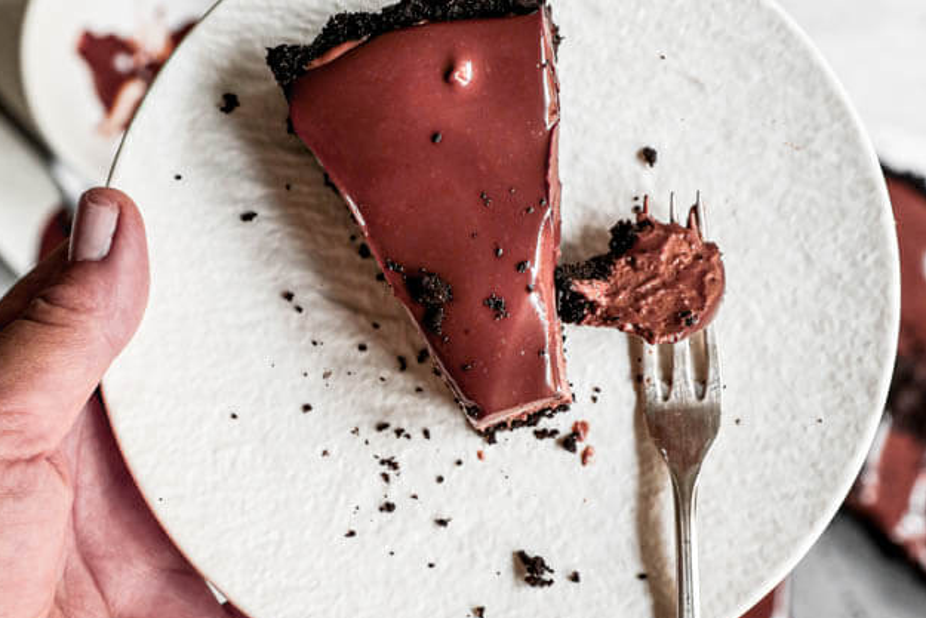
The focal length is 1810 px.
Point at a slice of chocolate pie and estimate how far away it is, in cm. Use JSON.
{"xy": [452, 177], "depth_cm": 42.6}
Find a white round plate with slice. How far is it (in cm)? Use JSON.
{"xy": [340, 368], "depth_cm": 44.4}
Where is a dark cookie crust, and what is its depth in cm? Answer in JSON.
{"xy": [402, 17], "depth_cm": 43.3}
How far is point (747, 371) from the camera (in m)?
0.436
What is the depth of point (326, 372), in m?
0.443
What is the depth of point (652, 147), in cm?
43.7
